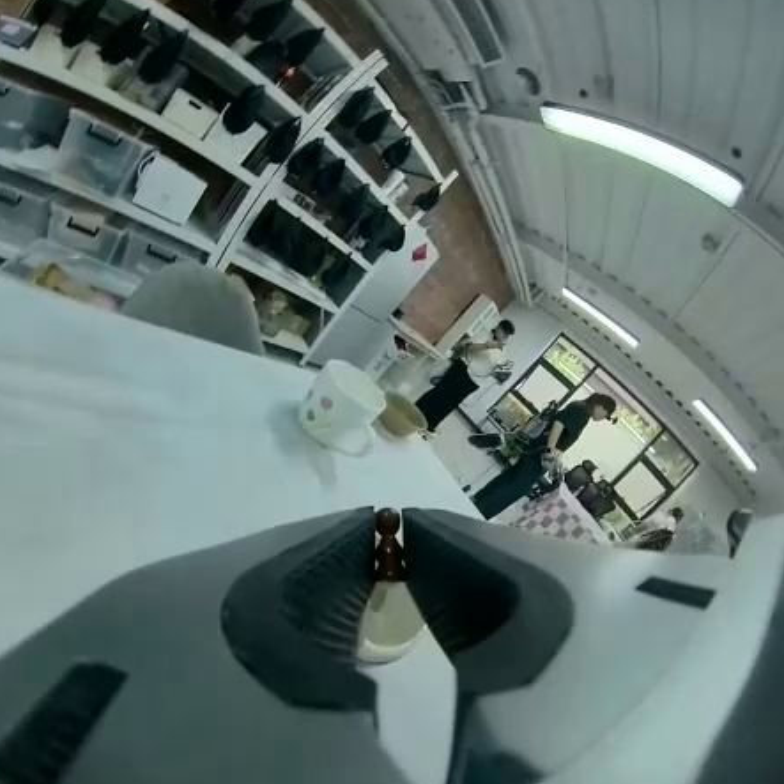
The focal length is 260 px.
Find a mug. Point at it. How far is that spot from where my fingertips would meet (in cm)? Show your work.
Where the fingertips would meet: at (405, 500), depth ≈ 11.0 cm
Mug: at (340, 407), depth ≈ 34.4 cm
Forward = object depth - fingertip depth = 34.4 - 11.0 = 23.4 cm
Right of the fingertips ≈ -6.9 cm
Down from the fingertips ≈ -1.4 cm
Straight-line distance = sqrt(forward^2 + right^2 + down^2) = sqrt(23.4^2 + (-6.9)^2 + (-1.4)^2) = 24.4 cm
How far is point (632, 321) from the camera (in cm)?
308.8
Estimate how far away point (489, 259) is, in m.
4.21
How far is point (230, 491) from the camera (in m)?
0.24
